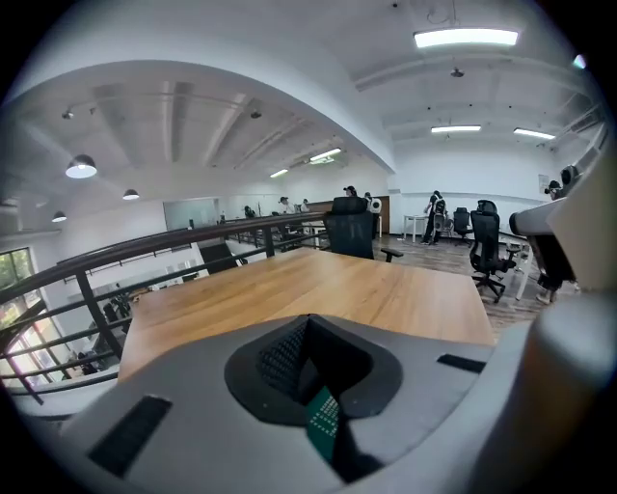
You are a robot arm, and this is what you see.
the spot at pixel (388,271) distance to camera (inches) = 22.8
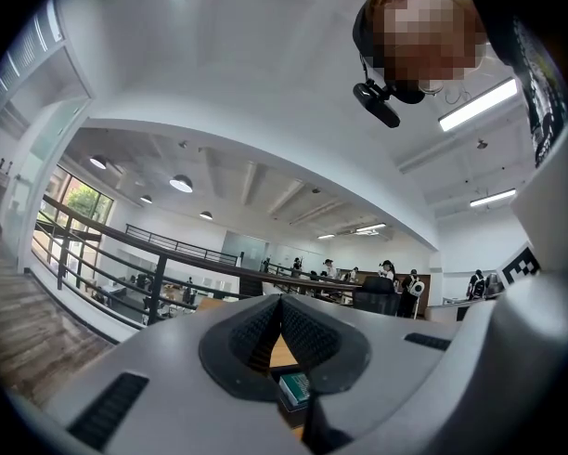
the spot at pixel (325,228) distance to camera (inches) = 265.1
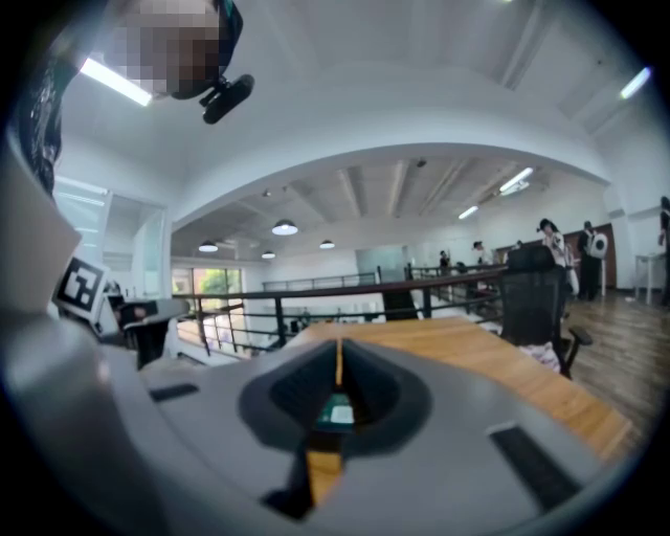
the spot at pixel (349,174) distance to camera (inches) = 154.4
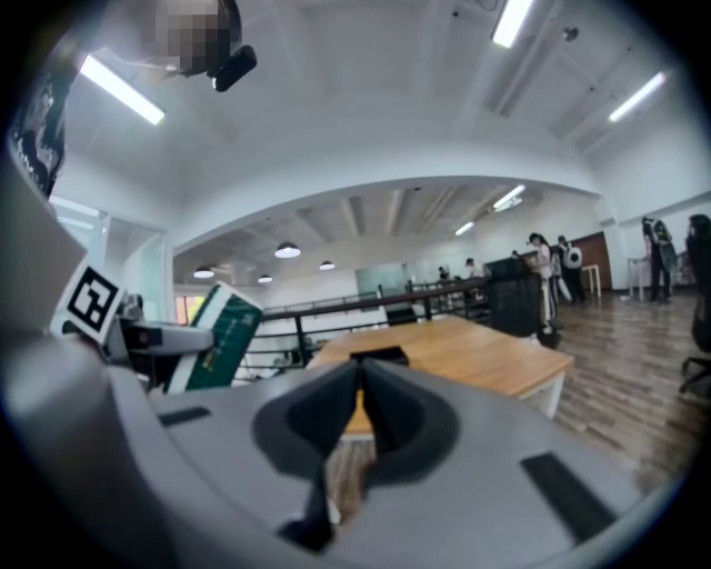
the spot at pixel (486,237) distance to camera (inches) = 204.8
